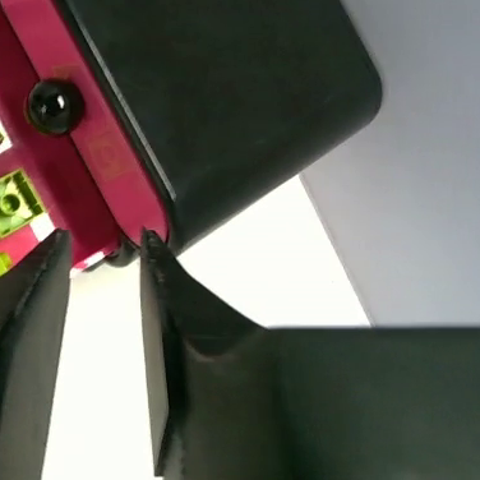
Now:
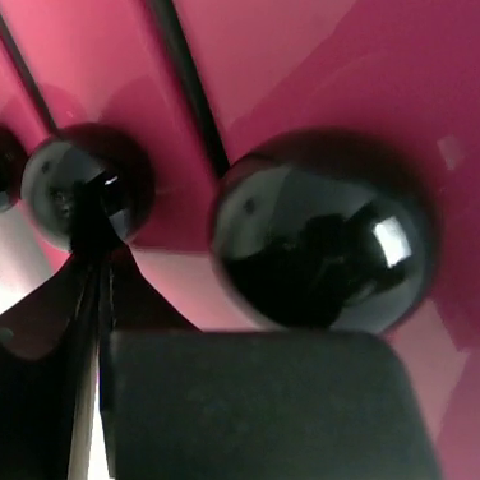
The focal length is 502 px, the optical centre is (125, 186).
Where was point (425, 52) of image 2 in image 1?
[66, 61]
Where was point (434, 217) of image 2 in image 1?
[77, 100]
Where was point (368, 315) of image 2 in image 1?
[55, 121]
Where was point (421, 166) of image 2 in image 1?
[78, 90]
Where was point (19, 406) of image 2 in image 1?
on the gripper
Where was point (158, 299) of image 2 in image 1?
on the gripper
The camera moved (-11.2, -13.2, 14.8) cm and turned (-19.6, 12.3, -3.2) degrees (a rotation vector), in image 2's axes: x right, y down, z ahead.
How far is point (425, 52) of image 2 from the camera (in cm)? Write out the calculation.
Match in image 1: (66, 61)
Lens distortion: small
Without the rotation = (66, 61) rotated by (19.6, -12.3, 3.2) degrees = (-55, -169)
Disparity in x = -55 - 425 = -480 px
Pixels from centre = -55 - 125 = -180 px
Depth = (focal length * move right - pixels from centre * move ahead) / disparity = (502 * (-11.2) - (-180) * 14.8) / (-480) = (-5622.4 - (-2664)) / (-480) = -2958.4 / (-480) = 6.2 cm
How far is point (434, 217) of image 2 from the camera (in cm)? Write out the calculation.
Match in image 1: (77, 100)
Lens distortion: small
Without the rotation = (77, 100) rotated by (19.6, -12.3, 3.2) degrees = (-40, -113)
Disparity in x = -40 - 434 = -474 px
Pixels from centre = -40 - 125 = -165 px
Depth = (focal length * move right - pixels from centre * move ahead) / disparity = (502 * (-11.2) - (-165) * 14.8) / (-474) = (-5622.4 - (-2442)) / (-474) = -3180.4 / (-474) = 6.7 cm
